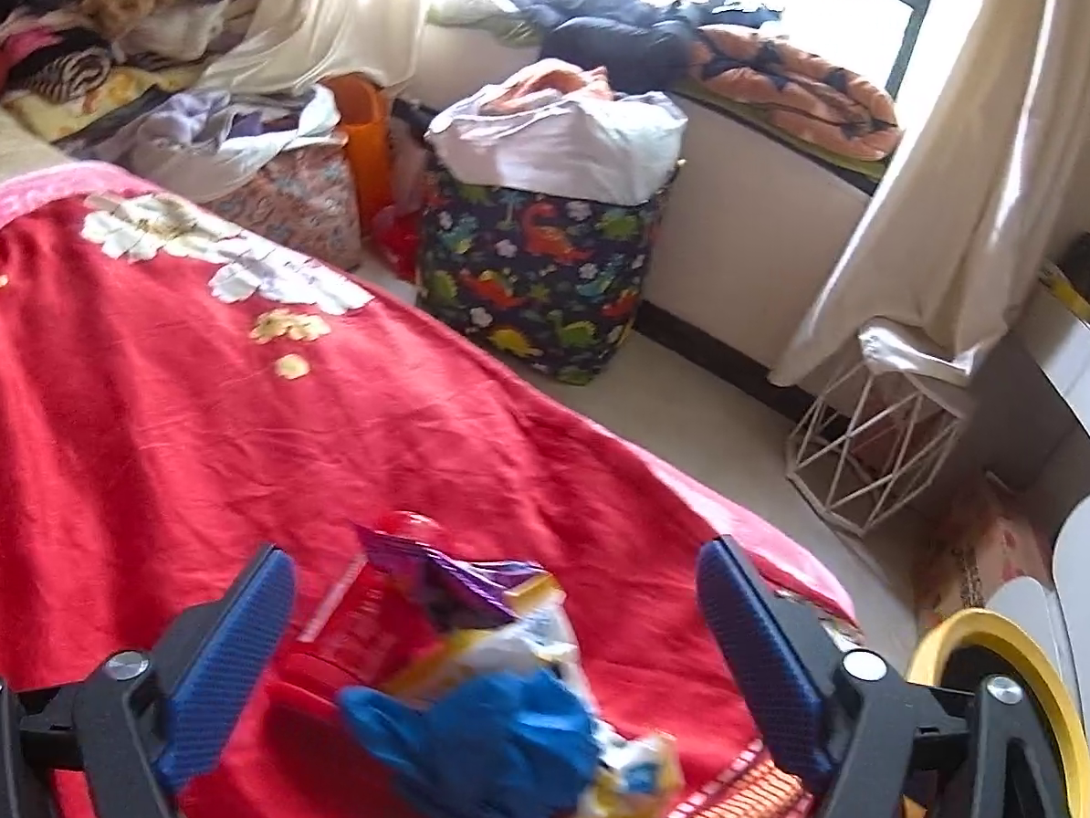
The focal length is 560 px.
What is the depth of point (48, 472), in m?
0.197
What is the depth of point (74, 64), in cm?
86.6
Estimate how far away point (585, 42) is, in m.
1.124
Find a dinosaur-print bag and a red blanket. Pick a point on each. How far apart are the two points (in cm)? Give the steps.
Dinosaur-print bag: at (537, 276), depth ~ 107.3 cm
Red blanket: at (35, 440), depth ~ 20.5 cm
Gap across the image ~ 41.3 cm
Depth gap = 107.3 - 20.5 = 86.8 cm
Total distance = sqrt(gap across the image**2 + depth gap**2) = sqrt(41.3**2 + 86.8**2) = 96.1 cm
